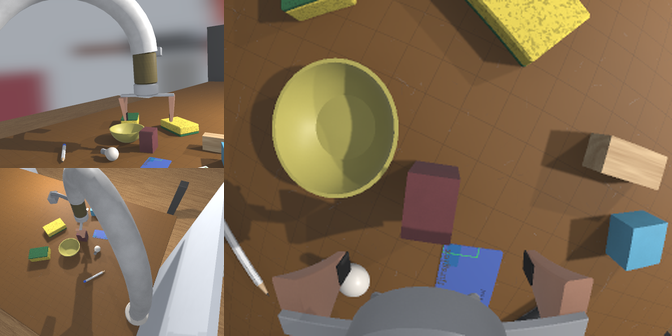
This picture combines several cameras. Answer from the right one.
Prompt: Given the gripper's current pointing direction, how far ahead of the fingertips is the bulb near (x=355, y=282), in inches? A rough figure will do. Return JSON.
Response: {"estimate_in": 2}

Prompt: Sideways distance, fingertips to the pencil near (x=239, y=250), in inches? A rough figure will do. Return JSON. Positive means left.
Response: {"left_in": 8}

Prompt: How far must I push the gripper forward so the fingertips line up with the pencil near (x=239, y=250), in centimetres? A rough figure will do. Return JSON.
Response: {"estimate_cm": 7}

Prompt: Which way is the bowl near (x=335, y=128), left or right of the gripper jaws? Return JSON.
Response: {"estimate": "left"}

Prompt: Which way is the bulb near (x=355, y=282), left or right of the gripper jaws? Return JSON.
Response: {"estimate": "left"}

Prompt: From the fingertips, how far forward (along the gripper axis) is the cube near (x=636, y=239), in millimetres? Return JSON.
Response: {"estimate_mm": 43}

